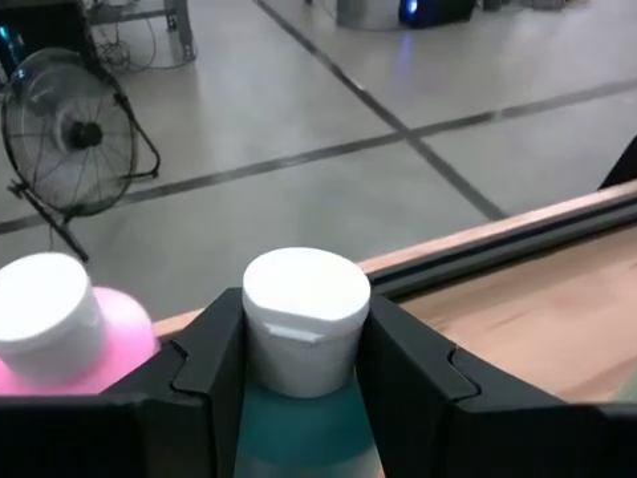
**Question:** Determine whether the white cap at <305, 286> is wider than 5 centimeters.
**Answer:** no

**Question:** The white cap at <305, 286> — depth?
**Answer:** The depth is 9.1 centimeters.

